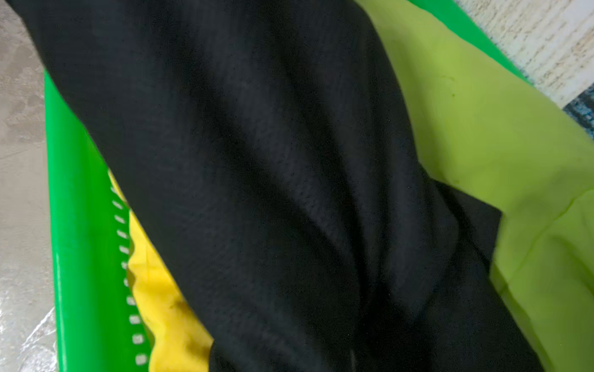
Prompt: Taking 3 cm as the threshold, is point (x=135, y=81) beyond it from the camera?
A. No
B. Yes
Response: B

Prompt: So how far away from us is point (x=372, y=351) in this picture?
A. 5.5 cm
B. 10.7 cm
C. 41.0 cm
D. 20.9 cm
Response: B

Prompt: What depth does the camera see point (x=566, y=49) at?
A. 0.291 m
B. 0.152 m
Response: B

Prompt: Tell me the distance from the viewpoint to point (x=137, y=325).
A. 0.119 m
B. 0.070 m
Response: A

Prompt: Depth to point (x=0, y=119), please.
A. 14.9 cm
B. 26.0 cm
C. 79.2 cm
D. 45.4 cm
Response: B

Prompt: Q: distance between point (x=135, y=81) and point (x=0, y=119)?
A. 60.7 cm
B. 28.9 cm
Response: B

